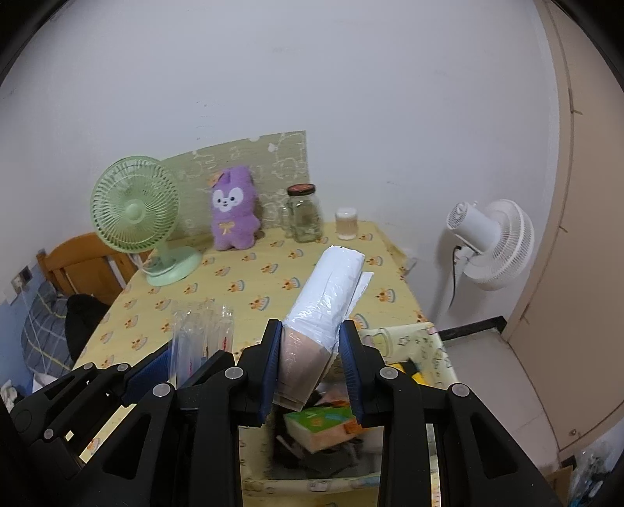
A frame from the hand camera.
(1) What's the camera depth reading for the point at column 426, row 106?
Solution: 514 millimetres
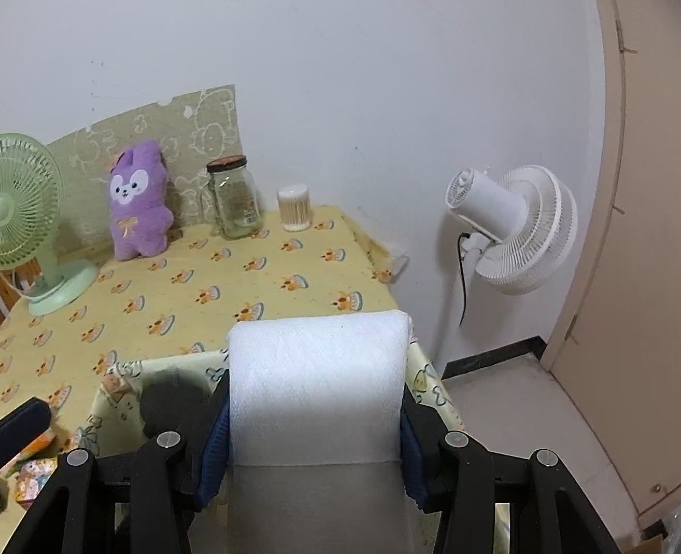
(2) What's the camera depth reading for the point at column 245, row 475?
Solution: 82 millimetres
